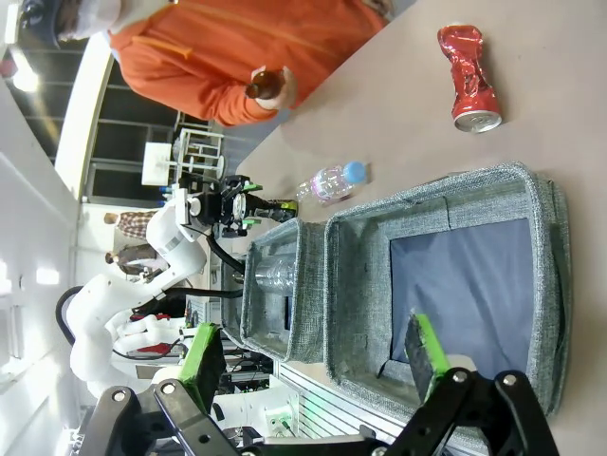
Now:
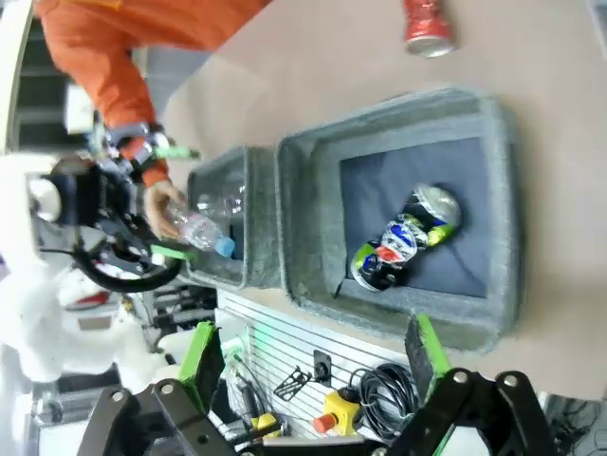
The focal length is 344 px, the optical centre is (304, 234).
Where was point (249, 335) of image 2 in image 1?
[300, 404]
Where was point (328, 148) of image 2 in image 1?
[379, 227]
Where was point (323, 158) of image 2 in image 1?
[375, 236]
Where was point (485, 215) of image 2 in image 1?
[530, 300]
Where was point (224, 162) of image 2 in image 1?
[280, 235]
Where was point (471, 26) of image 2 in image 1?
[518, 96]
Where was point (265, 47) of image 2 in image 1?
[325, 120]
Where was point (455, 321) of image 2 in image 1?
hidden
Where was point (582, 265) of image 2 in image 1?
out of view
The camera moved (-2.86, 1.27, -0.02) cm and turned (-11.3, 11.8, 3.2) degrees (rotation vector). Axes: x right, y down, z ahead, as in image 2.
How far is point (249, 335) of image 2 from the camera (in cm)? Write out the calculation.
Match in image 1: (300, 404)
Lens distortion: too large to triangulate
Depth by eye: about 100.8 cm
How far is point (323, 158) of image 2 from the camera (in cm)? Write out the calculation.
Match in image 1: (375, 236)
Lens distortion: small
With the camera's turn undone = (375, 236) rotated by (11.3, -11.8, -3.2) degrees = (302, 166)
Parallax in x = 302 - 323 = -21 px
Pixels from centre = 302 - 304 = -2 px
Depth = (focal length * move right - pixels from centre * move ahead) / parallax = (344 * (-2.86) - (-2) * (-0.02)) / (-21) = (-983.84 - 0.04) / (-21) = -983.88 / (-21) = 46.9 cm
